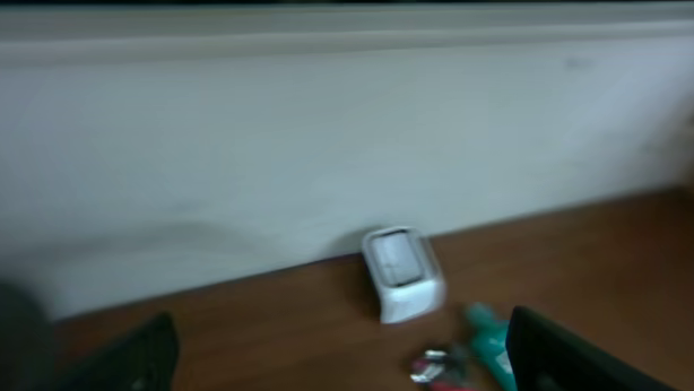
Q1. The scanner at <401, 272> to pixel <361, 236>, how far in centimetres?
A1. roughly 11.0 cm

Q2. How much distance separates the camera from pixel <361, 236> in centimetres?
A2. Depth: 62.4 cm.

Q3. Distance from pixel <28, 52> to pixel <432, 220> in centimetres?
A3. roughly 57.7 cm

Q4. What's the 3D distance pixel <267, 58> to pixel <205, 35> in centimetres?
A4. It's about 6.0 cm.

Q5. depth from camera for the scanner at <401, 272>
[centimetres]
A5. I'd estimate 54.0 cm.

